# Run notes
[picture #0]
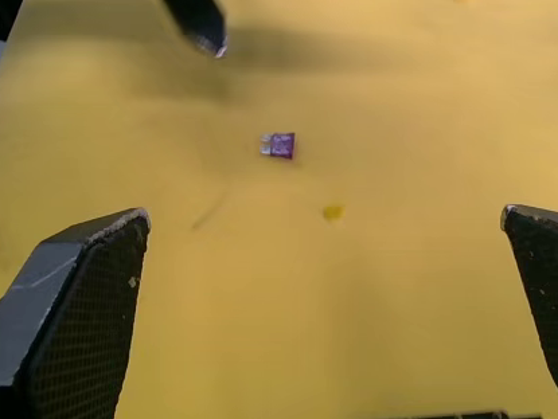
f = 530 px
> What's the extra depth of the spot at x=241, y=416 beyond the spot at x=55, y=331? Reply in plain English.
Just about 12.8 centimeters.
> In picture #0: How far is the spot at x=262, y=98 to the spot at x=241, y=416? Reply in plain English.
Best guess: 18.9 centimeters.
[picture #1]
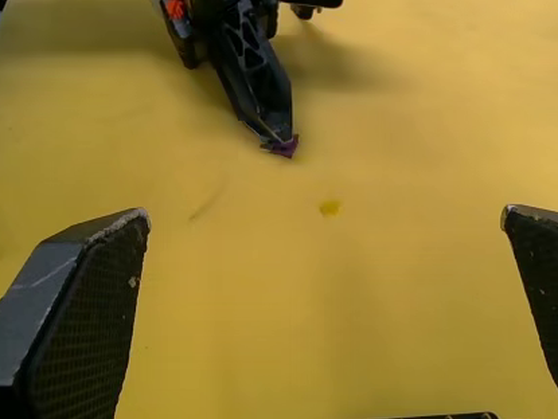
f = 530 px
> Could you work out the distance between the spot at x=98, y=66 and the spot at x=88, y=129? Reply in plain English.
5.4 centimeters or so.
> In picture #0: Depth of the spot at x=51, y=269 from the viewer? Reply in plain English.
Approximately 7.0 centimeters.
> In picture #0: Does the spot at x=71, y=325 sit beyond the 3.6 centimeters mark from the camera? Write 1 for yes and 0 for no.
1
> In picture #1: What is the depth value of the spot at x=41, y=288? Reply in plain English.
Around 6.8 centimeters.
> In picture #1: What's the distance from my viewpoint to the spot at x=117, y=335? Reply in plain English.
The depth is 8.6 centimeters.
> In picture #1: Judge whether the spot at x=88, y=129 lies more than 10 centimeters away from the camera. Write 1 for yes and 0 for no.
1
